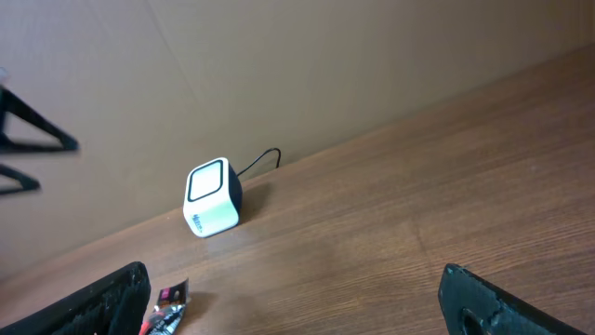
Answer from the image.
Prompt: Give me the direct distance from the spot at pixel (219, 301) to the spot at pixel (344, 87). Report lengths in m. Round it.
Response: 0.44 m

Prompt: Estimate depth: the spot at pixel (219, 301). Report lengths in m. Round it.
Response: 0.37 m

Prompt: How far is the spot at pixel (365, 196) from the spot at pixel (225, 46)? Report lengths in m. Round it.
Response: 0.38 m

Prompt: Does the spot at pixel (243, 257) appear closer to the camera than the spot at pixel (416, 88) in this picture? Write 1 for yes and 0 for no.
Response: 1

